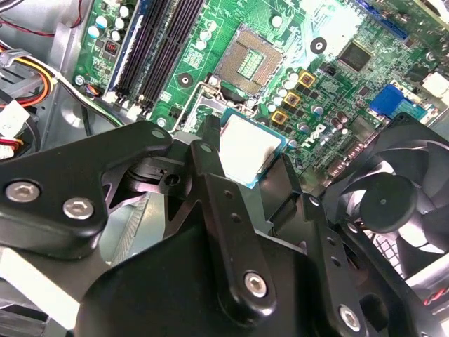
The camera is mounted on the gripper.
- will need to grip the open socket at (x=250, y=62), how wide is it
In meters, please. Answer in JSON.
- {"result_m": 0.04}
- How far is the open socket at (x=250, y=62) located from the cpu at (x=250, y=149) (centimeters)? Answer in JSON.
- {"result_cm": 9}
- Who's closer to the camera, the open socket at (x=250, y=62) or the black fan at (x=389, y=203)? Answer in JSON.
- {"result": "black fan"}
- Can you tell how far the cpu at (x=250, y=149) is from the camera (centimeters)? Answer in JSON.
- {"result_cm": 15}
